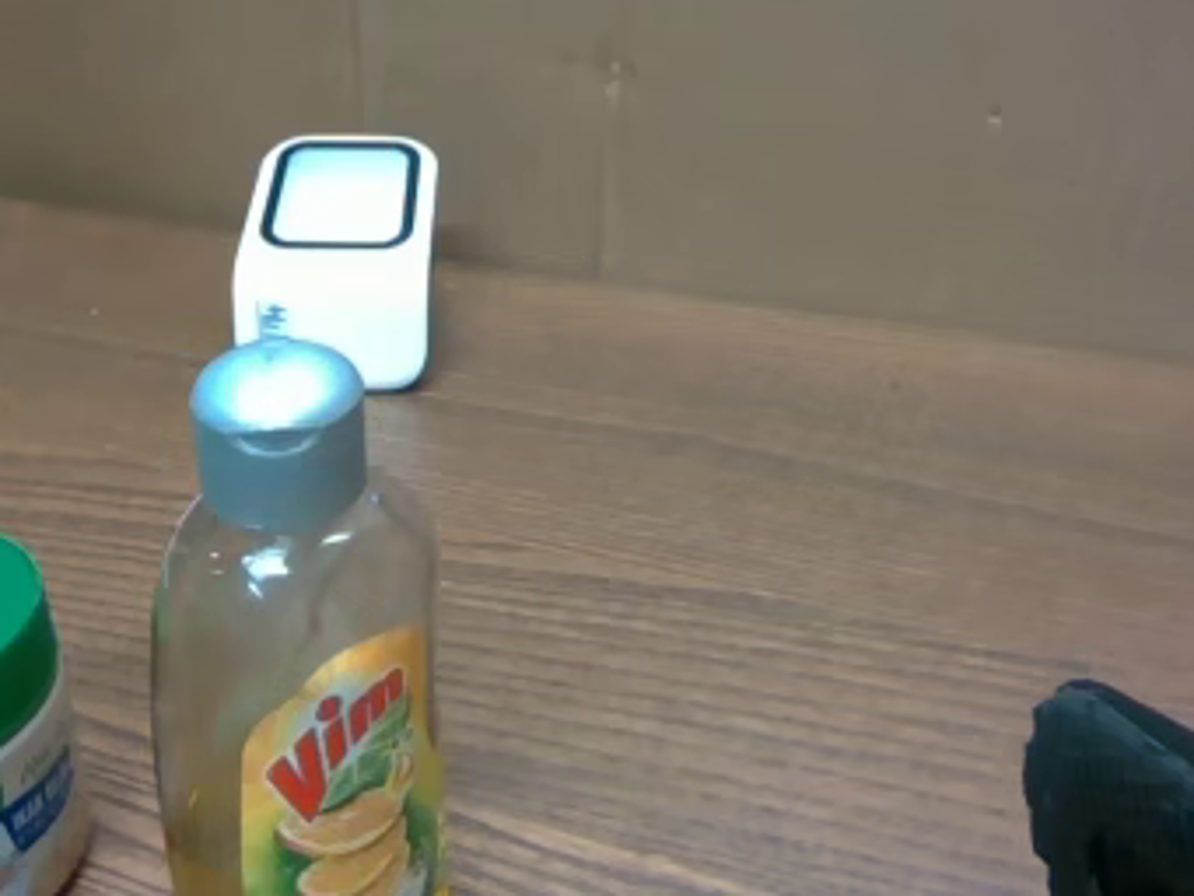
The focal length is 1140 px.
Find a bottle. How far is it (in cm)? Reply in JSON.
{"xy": [299, 761], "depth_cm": 21.3}
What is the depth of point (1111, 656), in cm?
37.2
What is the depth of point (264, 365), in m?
0.201
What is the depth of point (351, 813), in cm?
22.4
